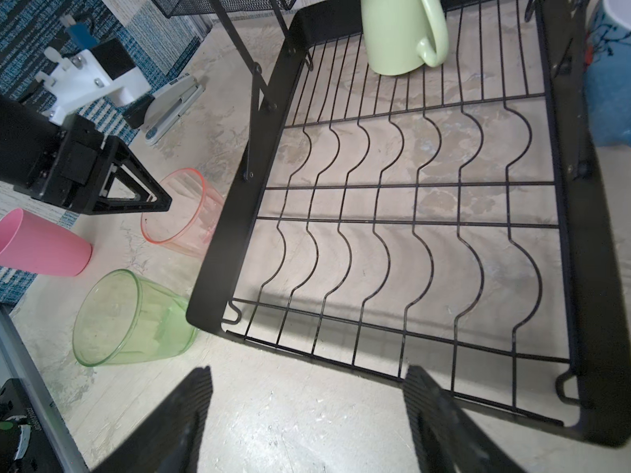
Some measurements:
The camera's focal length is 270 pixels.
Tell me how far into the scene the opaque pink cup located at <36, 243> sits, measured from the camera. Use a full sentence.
In this image, the depth of the opaque pink cup located at <36, 243> is roughly 0.375 metres.

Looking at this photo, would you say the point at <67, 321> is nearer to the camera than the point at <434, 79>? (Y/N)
N.

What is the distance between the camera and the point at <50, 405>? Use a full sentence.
In this image, the depth of the point at <50, 405> is roughly 0.356 metres.

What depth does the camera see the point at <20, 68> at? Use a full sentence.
In this image, the depth of the point at <20, 68> is roughly 0.447 metres.

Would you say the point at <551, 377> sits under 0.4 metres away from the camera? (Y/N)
Y.

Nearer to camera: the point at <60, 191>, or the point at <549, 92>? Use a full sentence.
Between the point at <549, 92> and the point at <60, 191>, the nearer to the camera turns out to be the point at <60, 191>.

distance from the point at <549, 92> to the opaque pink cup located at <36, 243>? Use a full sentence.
Going straight from the point at <549, 92> to the opaque pink cup located at <36, 243> covers 0.648 metres.

